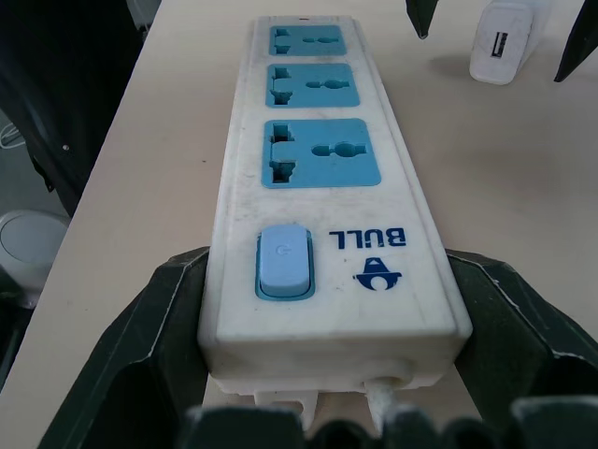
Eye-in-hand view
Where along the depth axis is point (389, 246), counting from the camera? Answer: Looks like 8 cm.
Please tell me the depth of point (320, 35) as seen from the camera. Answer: Close to 16 cm.
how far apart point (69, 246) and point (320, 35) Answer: Just about 14 cm.
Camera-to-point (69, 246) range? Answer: Estimated at 14 cm.
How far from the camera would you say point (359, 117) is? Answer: Maybe 12 cm.
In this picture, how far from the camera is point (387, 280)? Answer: Estimated at 8 cm.
